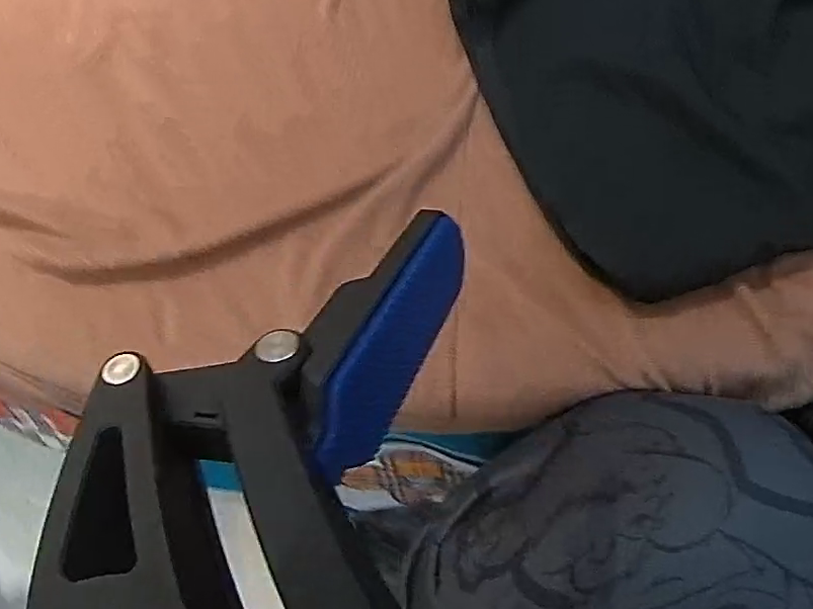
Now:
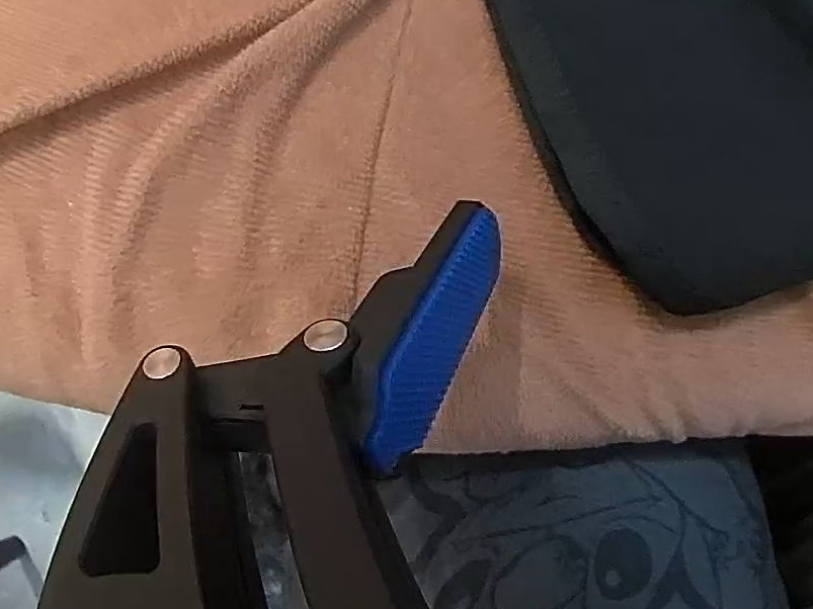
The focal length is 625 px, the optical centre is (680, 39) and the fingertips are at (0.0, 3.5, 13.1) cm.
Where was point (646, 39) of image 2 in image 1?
[604, 154]
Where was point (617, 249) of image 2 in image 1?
[605, 271]
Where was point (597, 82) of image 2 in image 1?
[578, 181]
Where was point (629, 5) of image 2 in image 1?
[591, 137]
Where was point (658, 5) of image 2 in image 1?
[609, 134]
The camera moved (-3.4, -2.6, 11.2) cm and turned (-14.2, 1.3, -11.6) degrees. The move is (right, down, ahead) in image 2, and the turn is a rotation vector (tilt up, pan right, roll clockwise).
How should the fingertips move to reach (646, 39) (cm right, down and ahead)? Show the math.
In image 1: (604, 154)
Lens distortion: too large to triangulate
Estimated depth ≈ 16.9 cm
Right of the camera = (x - centre x) · depth / focal length = (646 - 680) · 16.9 / 625 = -0.9 cm
Down from the camera = (y - centre y) · depth / focal length = (39 - 39) · 16.9 / 625 = 0.0 cm
From the fingertips = (right, down, depth) - fingertips = (-0.9, 0.0, 16.9) - (0.0, 3.5, 13.1) = (-0.9, -3.5, 3.8) cm
Between the fingers? no
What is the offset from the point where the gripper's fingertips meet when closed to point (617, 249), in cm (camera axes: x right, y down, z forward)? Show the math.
In image 1: (605, 271)
Lens distortion: small
Without the rotation = (605, 271) rotated by (14.2, -1.3, 11.6) degrees = (567, 88)
Parallax in y = 88 - 249 = -161 px
Pixels from centre = 88 - 39 = 49 px
Depth = (focal length · move down - pixels from centre · move ahead) / parallax = (625 · (-2.6) - 49 · 11.2) / (-161) = (-1625 - 548.8) / (-161) = -2173.8 / (-161) = 13.5 cm
Right of the camera ≈ -1.4 cm
Down from the camera ≈ 4.7 cm
From the fingertips = (right, down, depth) - fingertips = (-1.4, 4.7, 13.5) - (0.0, 3.5, 13.1) = (-1.4, 1.2, 0.4) cm
Between the fingers? maybe
